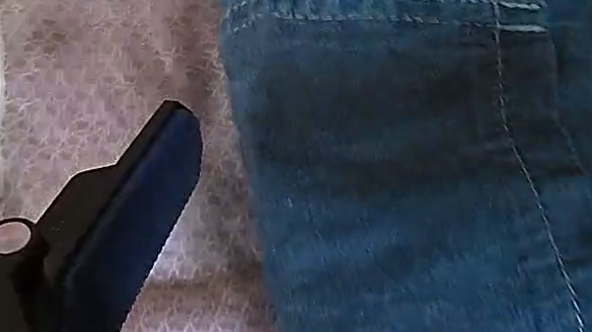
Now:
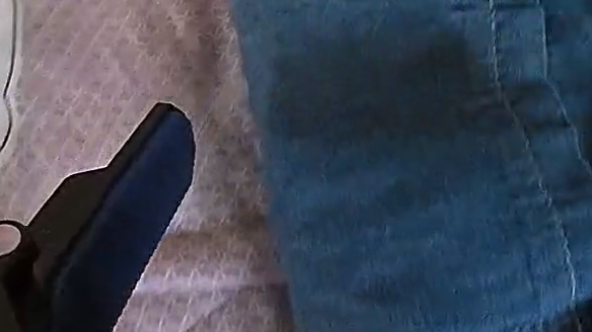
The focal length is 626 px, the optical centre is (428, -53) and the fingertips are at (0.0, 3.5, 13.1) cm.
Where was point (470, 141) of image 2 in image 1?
[475, 192]
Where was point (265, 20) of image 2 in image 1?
[253, 63]
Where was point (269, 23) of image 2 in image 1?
[258, 67]
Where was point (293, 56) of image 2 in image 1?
[284, 103]
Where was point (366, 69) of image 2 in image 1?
[362, 116]
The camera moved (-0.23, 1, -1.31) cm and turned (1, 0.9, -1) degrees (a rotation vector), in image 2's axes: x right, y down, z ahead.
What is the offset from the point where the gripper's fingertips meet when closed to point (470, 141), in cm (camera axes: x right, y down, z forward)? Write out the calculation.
In image 1: (475, 192)
Lens distortion: too large to triangulate
Estimated depth ≈ 12.8 cm
Right of the camera = (x - centre x) * depth / focal length = (470 - 428) * 12.8 / 626 = 0.9 cm
Down from the camera = (y - centre y) * depth / focal length = (141 - (-53)) * 12.8 / 626 = 4.0 cm
Offset = (right, down, depth) - fingertips = (0.9, 4.0, 12.8) - (0.0, 3.5, 13.1) = (0.9, 0.5, -0.3) cm
Would closing now pinch that exact spot? yes
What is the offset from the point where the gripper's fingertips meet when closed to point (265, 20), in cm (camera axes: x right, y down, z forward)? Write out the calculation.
In image 1: (253, 63)
Lens distortion: small
Corrected for the turn = (253, 63) rotated by (-1, -0.9, 1) degrees = (240, 72)
Shift in y = 72 - 20 = 52 px
Pixels from centre = 72 - (-53) = 125 px
Depth = (focal length * move down - pixels from centre * move ahead) / shift = (626 * 1 - 125 * (-1.31)) / 52 = (626 - (-163.75)) / 52 = 789.75 / 52 = 15.2 cm
Right of the camera = (x - centre x) * depth / focal length = (265 - 428) * 15.2 / 626 = -4.0 cm
Down from the camera = (y - centre y) * depth / focal length = (20 - (-53)) * 15.2 / 626 = 1.8 cm
Offset = (right, down, depth) - fingertips = (-4.0, 1.8, 15.2) - (0.0, 3.5, 13.1) = (-4.0, -1.7, 2.1) cm
Would closing now pinch that exact spot? no
